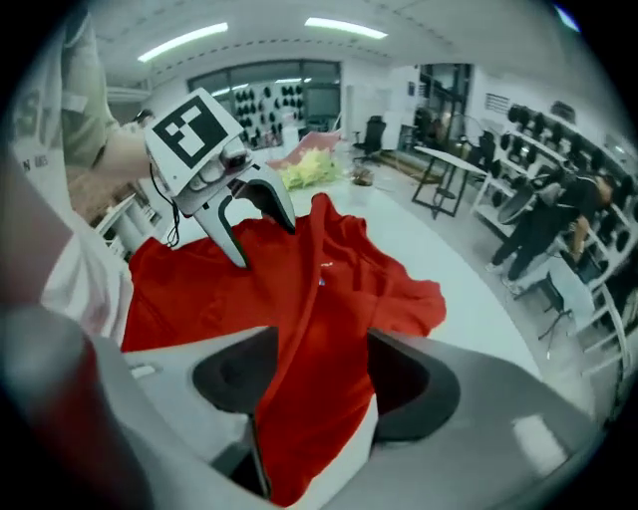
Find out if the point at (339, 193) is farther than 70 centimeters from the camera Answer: nope
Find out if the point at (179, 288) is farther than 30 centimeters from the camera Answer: nope
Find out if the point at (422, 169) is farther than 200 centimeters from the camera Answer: yep
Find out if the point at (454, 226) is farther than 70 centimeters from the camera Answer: yep
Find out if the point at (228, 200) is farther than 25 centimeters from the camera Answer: nope
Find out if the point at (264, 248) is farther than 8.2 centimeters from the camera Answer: yep
